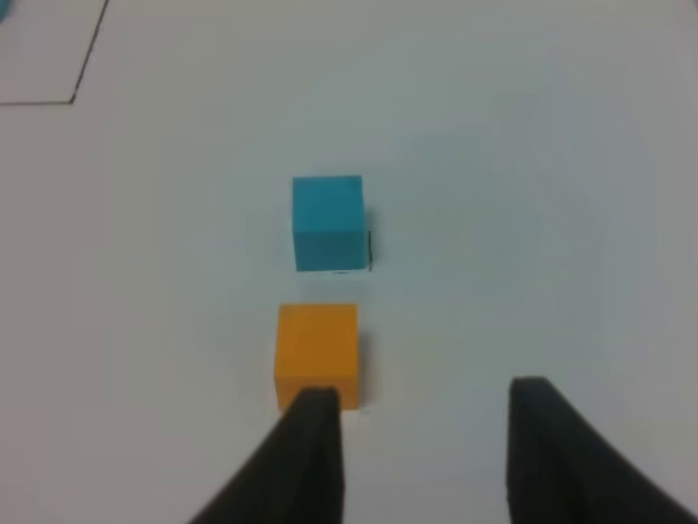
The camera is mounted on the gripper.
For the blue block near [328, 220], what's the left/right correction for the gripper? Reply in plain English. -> Looks like 0.036m left.
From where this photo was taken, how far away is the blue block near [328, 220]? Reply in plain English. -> About 0.403m from the camera.
